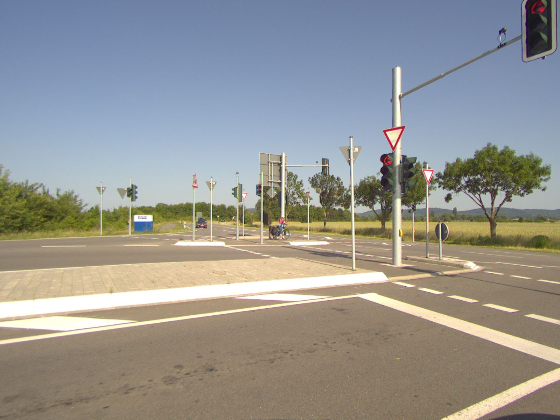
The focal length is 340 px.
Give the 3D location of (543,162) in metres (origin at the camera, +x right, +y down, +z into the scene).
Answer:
(24.07, -4.17, 31.48)

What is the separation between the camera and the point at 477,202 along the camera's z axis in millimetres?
34180

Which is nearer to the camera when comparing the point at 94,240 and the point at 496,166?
the point at 94,240

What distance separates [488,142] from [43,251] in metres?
35.4

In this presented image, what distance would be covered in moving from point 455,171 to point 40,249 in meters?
33.7

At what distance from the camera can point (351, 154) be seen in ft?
28.8

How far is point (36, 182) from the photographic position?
33585 mm

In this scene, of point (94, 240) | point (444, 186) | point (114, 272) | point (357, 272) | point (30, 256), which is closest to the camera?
point (114, 272)

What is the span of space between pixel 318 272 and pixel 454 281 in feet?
10.3

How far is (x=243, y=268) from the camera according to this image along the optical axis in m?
8.12

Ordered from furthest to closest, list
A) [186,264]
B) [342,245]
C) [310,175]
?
1. [310,175]
2. [342,245]
3. [186,264]

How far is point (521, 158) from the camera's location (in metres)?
31.5

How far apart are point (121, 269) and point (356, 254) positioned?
868 centimetres

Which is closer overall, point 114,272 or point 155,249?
point 114,272

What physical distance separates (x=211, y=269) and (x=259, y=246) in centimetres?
849

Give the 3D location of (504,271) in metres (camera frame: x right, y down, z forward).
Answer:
(6.29, 1.64, 9.64)

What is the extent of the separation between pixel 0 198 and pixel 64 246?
2014 centimetres

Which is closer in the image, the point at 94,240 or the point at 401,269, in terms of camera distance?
the point at 401,269

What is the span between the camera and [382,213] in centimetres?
4645

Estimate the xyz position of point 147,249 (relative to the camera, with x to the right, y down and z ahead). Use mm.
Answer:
(-4975, 1435, 12957)

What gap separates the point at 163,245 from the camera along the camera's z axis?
48.1 feet

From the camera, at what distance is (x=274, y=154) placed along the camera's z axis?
83.1ft

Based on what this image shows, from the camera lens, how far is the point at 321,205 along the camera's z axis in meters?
59.2
